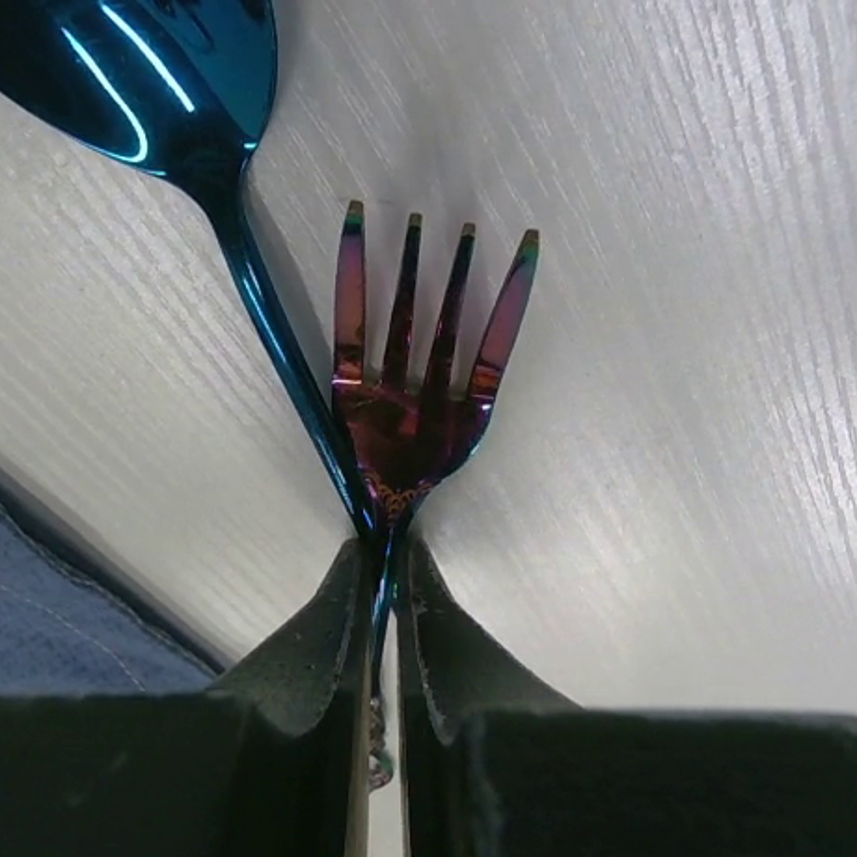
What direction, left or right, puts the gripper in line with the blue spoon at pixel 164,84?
left
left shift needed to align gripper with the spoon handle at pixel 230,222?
yes
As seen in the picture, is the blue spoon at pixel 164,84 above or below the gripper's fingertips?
above
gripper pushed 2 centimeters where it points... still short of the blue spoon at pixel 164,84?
no
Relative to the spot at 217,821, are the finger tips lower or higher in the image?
higher
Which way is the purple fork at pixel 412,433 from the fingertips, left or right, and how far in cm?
right: 0.5
